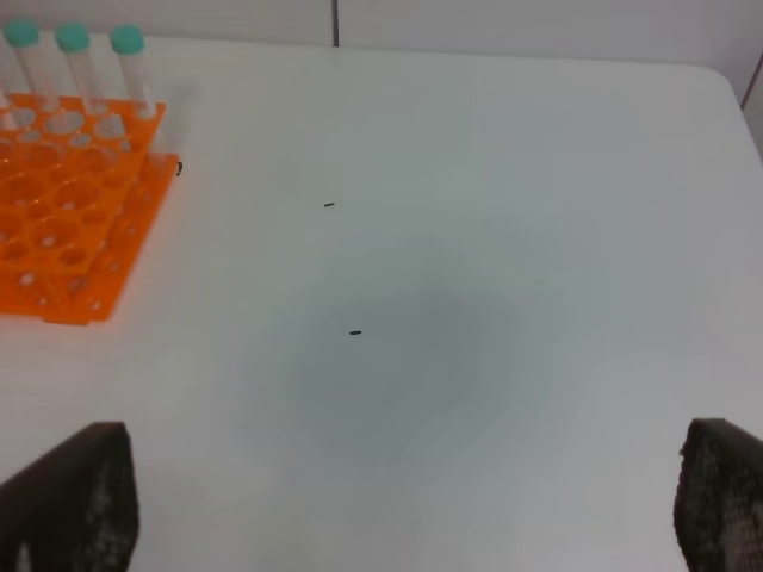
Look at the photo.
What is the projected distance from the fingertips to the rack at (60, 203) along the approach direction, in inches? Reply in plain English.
The approach-axis offset between the TCP and the rack at (60, 203) is 14.1 in.
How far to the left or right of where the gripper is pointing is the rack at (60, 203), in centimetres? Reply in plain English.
Measured left/right from the fingertips, the rack at (60, 203) sits 21.0 cm to the left.
